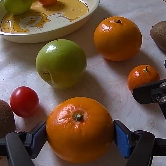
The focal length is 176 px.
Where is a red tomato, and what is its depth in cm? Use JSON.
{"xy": [24, 101], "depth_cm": 17.2}
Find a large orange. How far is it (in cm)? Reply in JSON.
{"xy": [79, 128], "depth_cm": 12.3}
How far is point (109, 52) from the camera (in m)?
0.207
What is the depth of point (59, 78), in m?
0.180
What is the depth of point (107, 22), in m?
0.206
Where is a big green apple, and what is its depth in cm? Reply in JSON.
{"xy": [60, 62], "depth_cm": 17.7}
